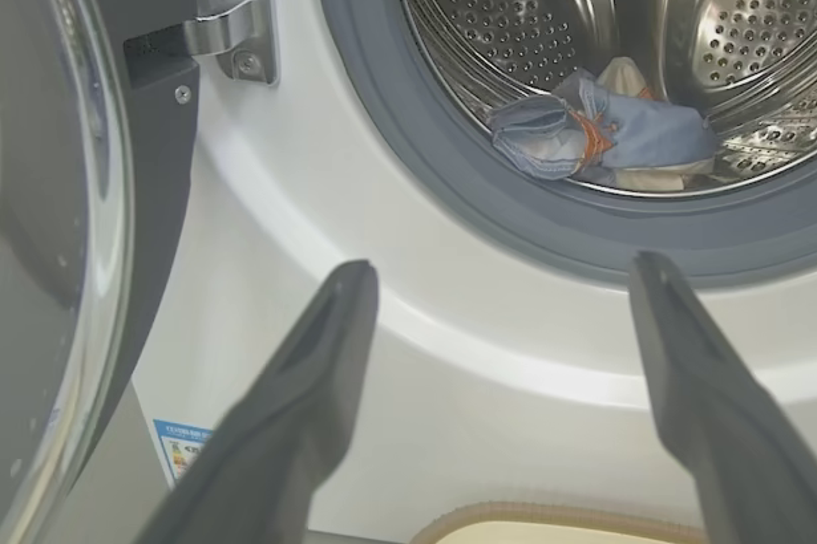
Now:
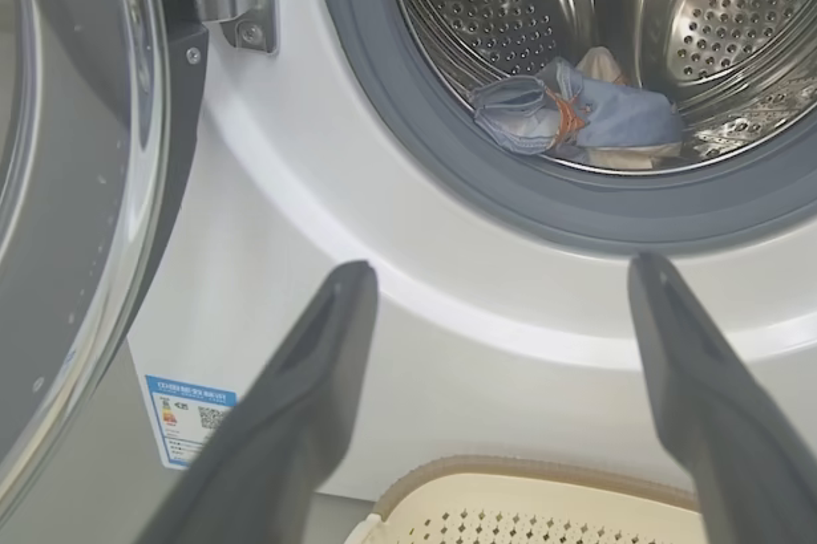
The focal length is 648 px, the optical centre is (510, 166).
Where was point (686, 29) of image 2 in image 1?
[712, 33]
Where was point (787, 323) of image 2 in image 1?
out of view
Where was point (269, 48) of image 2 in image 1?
[268, 78]
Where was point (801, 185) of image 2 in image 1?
out of view
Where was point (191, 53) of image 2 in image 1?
[181, 92]
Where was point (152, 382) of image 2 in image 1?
[160, 426]
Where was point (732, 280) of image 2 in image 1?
[777, 313]
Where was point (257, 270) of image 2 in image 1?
[264, 311]
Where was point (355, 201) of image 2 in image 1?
[366, 236]
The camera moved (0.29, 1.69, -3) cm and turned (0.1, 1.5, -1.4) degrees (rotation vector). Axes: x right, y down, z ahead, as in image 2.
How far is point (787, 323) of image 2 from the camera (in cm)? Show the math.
In image 1: out of view, so can't triangulate
Estimated depth ≈ 39.5 cm
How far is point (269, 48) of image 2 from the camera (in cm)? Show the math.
In image 1: (268, 78)
Lens distortion: small
Without the rotation = (268, 78) rotated by (-0.1, -1.5, 1.4) degrees = (251, 72)
Disparity in y = 72 - 48 = 24 px
Pixels from centre = 72 - 166 = -94 px
Depth = (focal length · move down - pixels from centre · move ahead) / disparity = (648 · 1.69 - (-94) · (-3)) / 24 = (1095.12 - 282) / 24 = 813.12 / 24 = 33.9 cm
